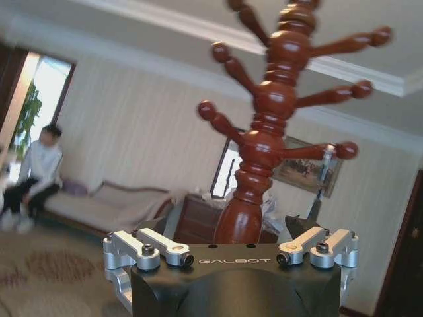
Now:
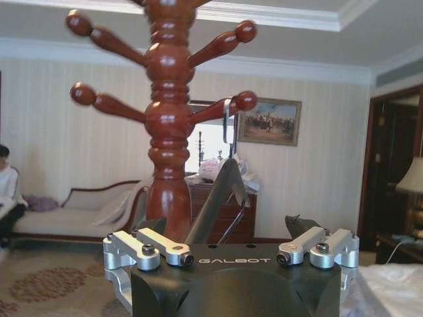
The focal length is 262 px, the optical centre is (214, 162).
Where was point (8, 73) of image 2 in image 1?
[82, 66]
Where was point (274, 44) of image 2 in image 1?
hidden
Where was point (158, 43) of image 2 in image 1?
[271, 80]
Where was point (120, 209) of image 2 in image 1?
[143, 213]
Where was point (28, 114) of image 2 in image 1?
[87, 105]
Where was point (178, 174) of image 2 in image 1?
[257, 200]
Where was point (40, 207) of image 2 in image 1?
[72, 191]
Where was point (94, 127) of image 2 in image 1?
[140, 131]
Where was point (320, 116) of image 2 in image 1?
[361, 174]
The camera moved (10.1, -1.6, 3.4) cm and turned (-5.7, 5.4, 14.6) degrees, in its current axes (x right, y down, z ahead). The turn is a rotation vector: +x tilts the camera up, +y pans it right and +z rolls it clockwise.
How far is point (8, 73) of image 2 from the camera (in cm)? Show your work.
Same point in image 1: (82, 66)
Lens distortion: small
Without the rotation = (82, 66) rotated by (5.7, -5.4, -14.6) degrees = (18, 73)
Parallax in x = 18 - 8 = 10 px
Pixels from centre = 18 - 214 = -196 px
Depth = (focal length * move right - pixels from centre * move ahead) / parallax = (262 * 10.1 - (-196) * 3.4) / 10 = (2646.2 - (-666.4)) / 10 = 3312.6 / 10 = 331.3 cm
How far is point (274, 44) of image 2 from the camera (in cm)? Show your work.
Same point in image 1: hidden, so can't triangulate
Estimated depth ~ 294.0 cm
